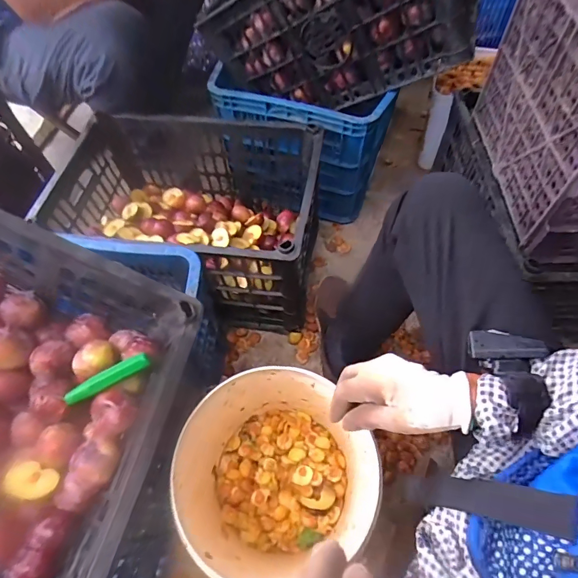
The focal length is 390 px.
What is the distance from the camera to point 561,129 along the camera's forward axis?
520 millimetres

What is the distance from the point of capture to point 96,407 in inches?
18.60

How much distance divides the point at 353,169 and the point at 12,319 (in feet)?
2.28

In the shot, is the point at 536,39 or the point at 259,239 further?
the point at 259,239

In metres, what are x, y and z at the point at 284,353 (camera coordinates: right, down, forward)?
(-0.010, 0.144, 0.864)

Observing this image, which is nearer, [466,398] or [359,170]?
[466,398]

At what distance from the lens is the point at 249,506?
0.66 meters

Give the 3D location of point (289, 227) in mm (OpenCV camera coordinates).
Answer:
(1, -146, 920)

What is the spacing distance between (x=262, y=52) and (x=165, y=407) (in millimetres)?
721

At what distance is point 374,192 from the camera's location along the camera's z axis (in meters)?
1.05

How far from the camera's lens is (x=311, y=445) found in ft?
2.19

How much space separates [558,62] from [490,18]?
96.7 cm

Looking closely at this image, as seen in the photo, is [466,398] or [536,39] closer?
[466,398]

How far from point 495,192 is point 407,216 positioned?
328mm

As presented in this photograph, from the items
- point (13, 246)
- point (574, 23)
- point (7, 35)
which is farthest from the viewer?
point (7, 35)

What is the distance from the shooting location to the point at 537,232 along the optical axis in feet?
1.89

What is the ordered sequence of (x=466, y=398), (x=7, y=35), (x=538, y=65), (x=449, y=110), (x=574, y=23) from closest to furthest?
(x=466, y=398) < (x=574, y=23) < (x=538, y=65) < (x=7, y=35) < (x=449, y=110)

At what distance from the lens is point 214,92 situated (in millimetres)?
808

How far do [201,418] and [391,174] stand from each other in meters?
0.80

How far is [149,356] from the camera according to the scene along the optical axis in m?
0.50

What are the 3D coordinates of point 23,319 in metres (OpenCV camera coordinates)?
(-0.343, 0.039, 0.502)

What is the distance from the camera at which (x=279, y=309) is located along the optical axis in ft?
2.55

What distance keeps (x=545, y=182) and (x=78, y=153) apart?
2.714 feet
